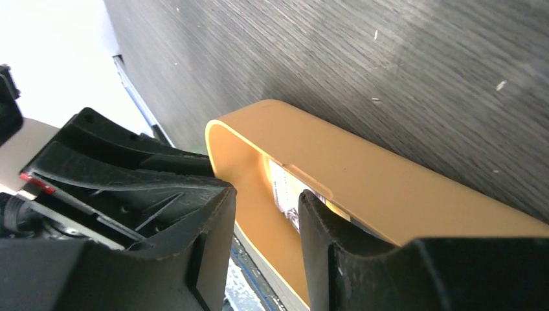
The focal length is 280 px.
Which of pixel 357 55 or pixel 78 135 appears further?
pixel 78 135

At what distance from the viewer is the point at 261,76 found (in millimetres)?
173

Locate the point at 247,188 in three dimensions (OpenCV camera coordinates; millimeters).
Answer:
(-17, 21, 201)

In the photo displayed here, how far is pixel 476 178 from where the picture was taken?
0.307 ft

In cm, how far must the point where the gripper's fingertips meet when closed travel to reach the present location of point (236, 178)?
5.3

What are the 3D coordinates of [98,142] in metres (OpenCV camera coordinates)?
(-0.123, -0.011, 0.198)

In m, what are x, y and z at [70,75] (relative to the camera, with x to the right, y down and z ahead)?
(-0.424, -0.176, 0.584)

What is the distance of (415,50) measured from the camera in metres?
0.09

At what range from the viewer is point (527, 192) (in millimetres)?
83

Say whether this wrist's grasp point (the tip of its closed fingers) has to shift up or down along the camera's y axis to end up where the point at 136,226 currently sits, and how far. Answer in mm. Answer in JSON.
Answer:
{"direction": "down", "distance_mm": 31}

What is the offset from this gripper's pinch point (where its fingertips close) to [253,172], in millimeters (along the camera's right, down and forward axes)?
(-10, -9, 52)

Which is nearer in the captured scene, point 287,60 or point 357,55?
point 357,55

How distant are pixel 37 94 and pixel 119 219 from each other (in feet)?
1.83

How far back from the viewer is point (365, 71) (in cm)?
11.1

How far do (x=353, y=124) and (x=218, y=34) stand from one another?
0.12 meters

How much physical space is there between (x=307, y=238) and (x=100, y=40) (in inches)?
25.73

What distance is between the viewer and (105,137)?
0.20 m

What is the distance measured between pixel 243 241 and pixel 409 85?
1.156ft

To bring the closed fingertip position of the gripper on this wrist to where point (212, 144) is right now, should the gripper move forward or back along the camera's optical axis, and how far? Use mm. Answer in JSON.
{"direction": "forward", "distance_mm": 28}

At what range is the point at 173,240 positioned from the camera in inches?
3.04

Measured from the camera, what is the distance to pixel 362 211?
8.6 centimetres

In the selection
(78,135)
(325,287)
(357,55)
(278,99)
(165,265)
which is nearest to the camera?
(165,265)

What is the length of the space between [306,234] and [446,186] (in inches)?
2.05

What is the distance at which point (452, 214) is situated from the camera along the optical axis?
8.3 centimetres

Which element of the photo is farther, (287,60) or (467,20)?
(287,60)

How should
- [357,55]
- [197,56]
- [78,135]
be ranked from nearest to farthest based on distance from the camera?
[357,55] → [78,135] → [197,56]
